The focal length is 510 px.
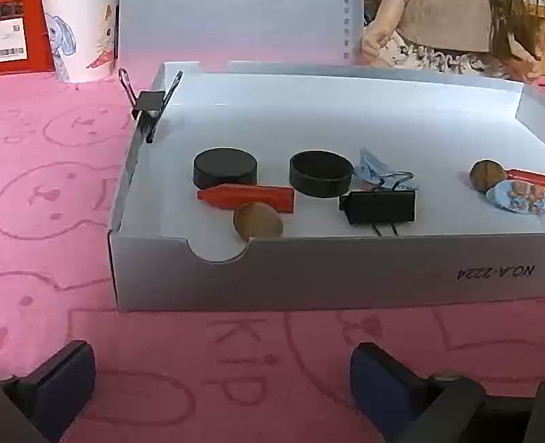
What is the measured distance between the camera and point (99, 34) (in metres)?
0.414

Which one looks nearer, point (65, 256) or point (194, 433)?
point (194, 433)

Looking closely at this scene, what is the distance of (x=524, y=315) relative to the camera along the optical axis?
195 millimetres

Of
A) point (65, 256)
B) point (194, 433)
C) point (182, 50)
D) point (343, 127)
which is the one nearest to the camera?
point (194, 433)

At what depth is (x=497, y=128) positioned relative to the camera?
0.371 metres

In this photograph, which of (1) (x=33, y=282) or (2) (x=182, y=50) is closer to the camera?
(1) (x=33, y=282)

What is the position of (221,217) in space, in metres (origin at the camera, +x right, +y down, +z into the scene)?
(-0.024, -0.002, 0.240)

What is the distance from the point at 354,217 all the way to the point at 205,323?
0.093 metres

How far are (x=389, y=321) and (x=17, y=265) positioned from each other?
15.7 centimetres

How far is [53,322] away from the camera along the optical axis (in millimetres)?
176

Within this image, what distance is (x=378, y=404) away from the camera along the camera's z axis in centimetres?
12.1

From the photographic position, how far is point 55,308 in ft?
0.600

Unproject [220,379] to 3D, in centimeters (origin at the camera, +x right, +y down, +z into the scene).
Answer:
(-1.7, 5.2, 16.2)

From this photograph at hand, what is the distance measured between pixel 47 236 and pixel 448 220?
197mm

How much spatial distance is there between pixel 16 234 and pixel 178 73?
0.600 ft

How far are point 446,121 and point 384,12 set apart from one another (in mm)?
145

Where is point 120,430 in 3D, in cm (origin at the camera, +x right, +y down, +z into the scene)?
(-4.5, 6.4, 14.1)

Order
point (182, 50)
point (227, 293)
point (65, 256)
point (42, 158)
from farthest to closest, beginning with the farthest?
point (182, 50), point (42, 158), point (65, 256), point (227, 293)

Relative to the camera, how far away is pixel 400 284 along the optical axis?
0.621 feet

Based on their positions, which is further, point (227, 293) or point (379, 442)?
point (227, 293)

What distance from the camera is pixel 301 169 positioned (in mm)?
266

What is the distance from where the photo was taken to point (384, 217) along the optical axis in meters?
0.242

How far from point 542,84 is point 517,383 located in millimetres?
483
